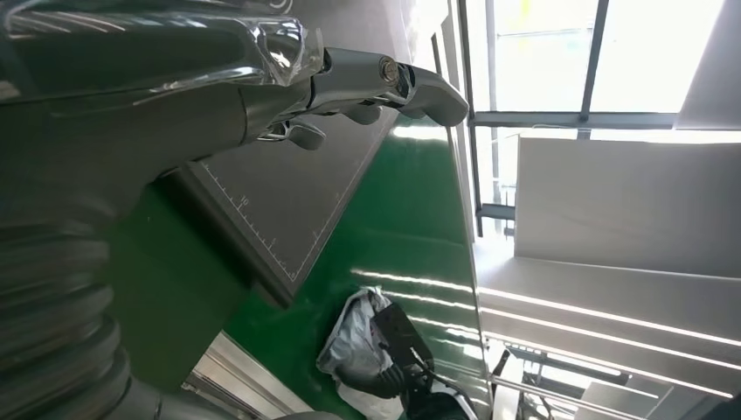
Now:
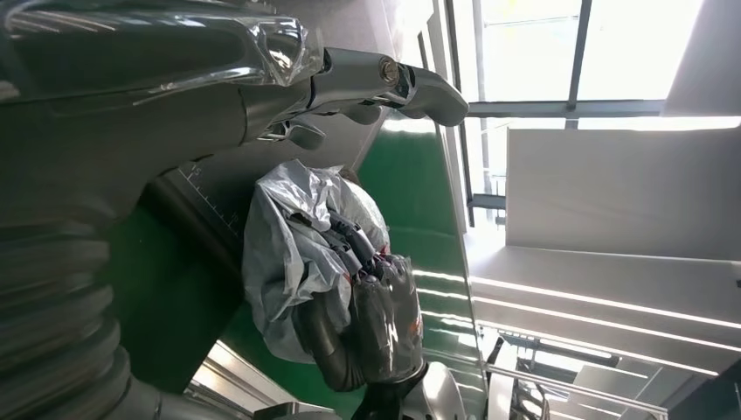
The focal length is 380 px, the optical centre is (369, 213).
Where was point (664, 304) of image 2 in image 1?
[676, 321]
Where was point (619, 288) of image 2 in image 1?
[630, 303]
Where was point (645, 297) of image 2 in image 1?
[656, 314]
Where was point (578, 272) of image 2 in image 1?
[588, 286]
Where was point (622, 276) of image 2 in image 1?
[633, 291]
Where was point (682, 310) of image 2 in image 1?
[694, 328]
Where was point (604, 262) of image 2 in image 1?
[614, 276]
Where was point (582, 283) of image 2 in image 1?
[591, 296]
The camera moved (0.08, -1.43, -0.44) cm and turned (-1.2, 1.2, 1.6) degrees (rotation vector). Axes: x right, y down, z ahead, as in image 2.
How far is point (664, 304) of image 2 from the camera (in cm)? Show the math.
Match in image 1: (676, 321)
Lens distortion: small
Without the rotation = (676, 321) rotated by (1.2, -1.2, -1.6) degrees = (664, 302)
Shift in y = 302 - 304 = -2 px, too small to triangulate
Depth ≈ 398.4 cm
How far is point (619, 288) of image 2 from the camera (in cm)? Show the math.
Match in image 1: (630, 303)
Lens distortion: small
Without the rotation = (630, 303) rotated by (1.2, -1.2, -1.6) degrees = (620, 286)
Shift in y = 286 - 288 = -2 px, too small to triangulate
Depth ≈ 415.0 cm
